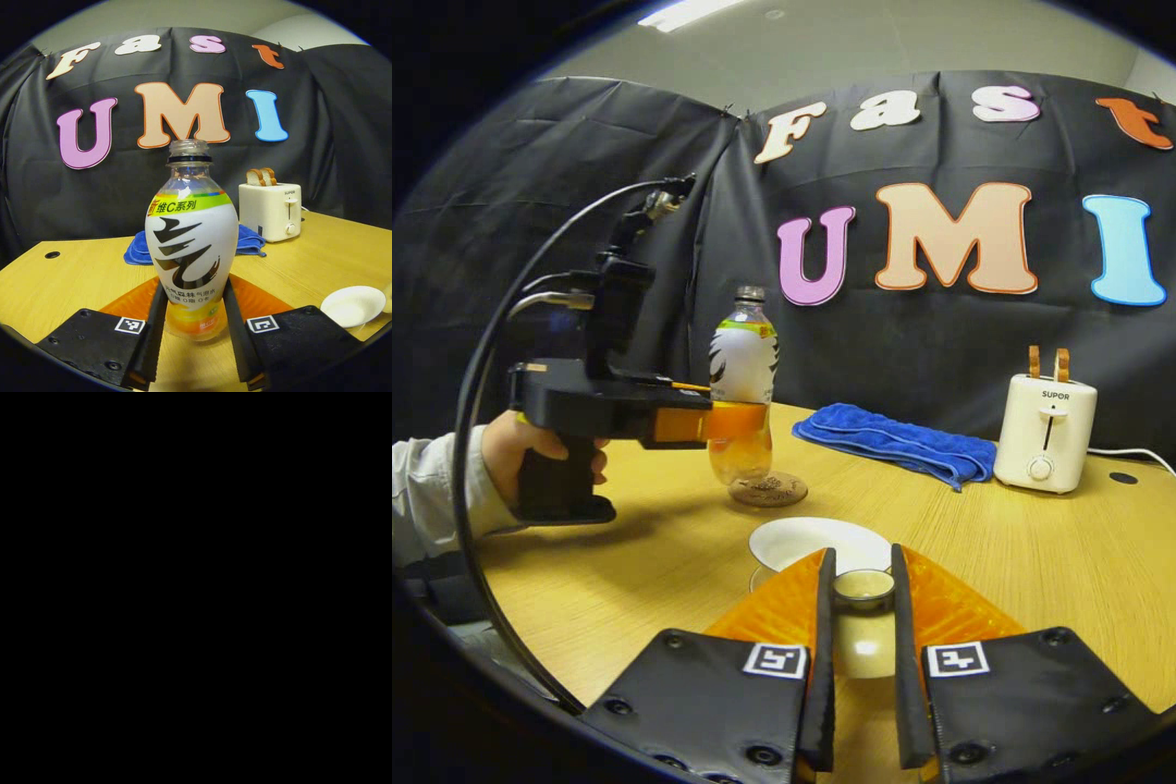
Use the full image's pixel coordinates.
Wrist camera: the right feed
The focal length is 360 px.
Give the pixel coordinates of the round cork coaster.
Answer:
(768,490)

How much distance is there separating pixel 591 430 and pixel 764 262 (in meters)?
1.004

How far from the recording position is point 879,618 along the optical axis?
0.094m

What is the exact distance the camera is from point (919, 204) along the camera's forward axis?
2.337 feet

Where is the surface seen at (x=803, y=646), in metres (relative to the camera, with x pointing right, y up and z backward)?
(0.000, -0.074, -0.068)

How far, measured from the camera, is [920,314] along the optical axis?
0.749 m

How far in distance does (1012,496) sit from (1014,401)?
0.476 ft

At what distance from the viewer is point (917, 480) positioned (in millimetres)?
434

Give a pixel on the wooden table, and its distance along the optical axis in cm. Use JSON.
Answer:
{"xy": [1095, 566], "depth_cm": 17.8}

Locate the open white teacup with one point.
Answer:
(812, 539)

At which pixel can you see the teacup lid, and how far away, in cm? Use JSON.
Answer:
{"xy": [862, 594], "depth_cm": 10.6}

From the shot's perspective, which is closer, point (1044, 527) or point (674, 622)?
point (674, 622)

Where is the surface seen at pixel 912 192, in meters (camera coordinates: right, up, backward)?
(0.293, 0.595, -0.722)

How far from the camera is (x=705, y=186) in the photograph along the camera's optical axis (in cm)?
123.8

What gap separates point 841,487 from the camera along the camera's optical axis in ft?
1.369

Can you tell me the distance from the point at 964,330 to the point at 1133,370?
1.276 feet

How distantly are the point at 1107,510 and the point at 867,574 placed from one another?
406 mm

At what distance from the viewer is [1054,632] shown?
1.84 inches

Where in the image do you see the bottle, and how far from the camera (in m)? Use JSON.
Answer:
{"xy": [741, 382], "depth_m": 0.282}

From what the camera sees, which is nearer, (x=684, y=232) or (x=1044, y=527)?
(x=1044, y=527)

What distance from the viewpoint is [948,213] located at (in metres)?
0.668

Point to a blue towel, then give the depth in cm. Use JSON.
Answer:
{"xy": [893, 449], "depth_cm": 50.0}

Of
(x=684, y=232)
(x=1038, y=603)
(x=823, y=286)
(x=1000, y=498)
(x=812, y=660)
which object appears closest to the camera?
(x=812, y=660)
